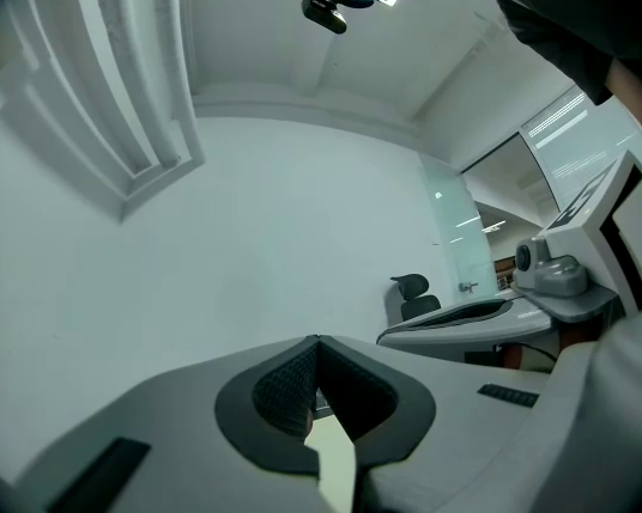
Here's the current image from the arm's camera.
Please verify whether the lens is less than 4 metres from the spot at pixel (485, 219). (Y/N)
Y
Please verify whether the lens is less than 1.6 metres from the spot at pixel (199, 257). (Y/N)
Y
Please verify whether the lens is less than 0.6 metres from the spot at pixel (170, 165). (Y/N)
N
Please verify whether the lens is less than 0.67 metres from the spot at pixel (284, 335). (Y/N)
N
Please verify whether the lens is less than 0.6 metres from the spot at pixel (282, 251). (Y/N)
N
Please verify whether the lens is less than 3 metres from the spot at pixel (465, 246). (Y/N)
Y
